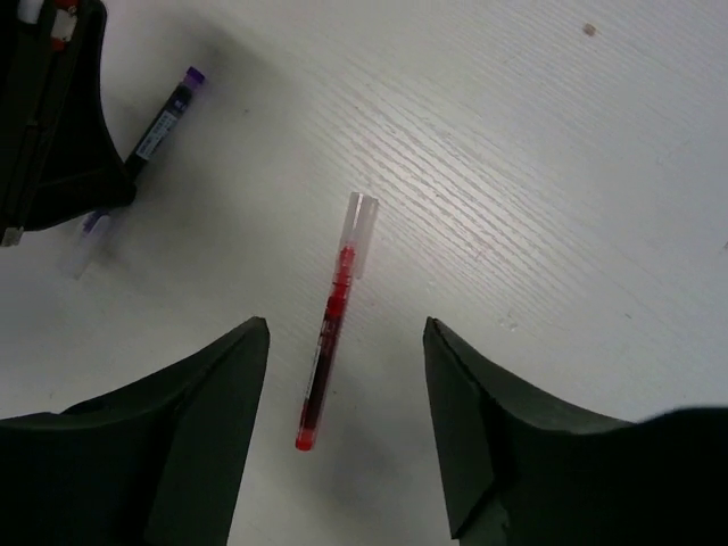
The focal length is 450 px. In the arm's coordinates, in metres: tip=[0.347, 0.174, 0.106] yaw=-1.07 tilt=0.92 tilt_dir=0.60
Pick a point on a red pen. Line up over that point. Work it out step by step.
Red pen: pixel (355, 241)
Going straight down, the gripper lands at: (375, 315)
Error right in the image ~ -0.010 m
Error up in the image ~ 0.040 m
Image right, in the arm's axes = (cos(yaw), sin(yaw)) = (cos(-1.07), sin(-1.07)) = (0.480, -0.877)
Image up, in the arm's axes = (-sin(yaw), cos(yaw)) = (0.877, 0.480)
Move = error right * image right + error up * image up = -0.010 * (0.480, -0.877) + 0.040 * (0.877, 0.480) = (0.030, 0.028) m
Target = tip + move = (0.347, 0.174) + (0.030, 0.028) = (0.377, 0.202) m
Length of the move = sqrt(0.030**2 + 0.028**2) = 0.041 m
Lined up before moving (within 0.02 m)? 0.041 >= 0.02, so no
